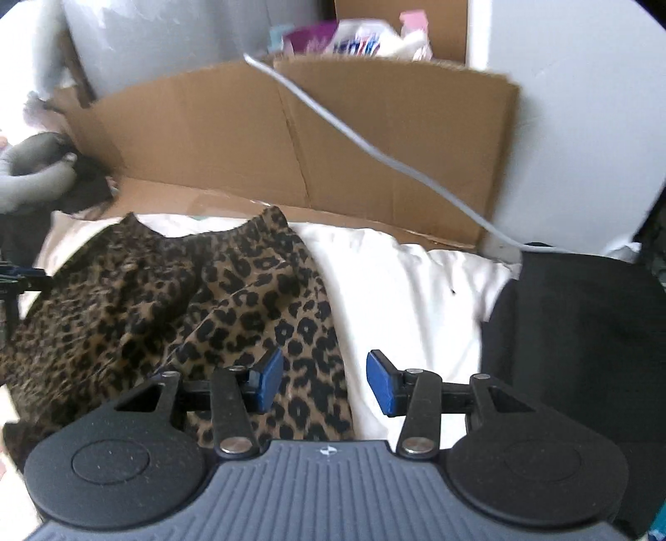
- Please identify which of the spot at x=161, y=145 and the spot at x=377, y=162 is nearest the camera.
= spot at x=377, y=162
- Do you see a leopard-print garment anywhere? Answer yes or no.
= Yes.
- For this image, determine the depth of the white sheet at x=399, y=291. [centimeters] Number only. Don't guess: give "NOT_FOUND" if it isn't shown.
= 29.2
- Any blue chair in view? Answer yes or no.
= No.
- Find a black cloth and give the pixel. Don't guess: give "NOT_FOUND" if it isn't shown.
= x=574, y=333
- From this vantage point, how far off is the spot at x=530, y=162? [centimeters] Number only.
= 23.7
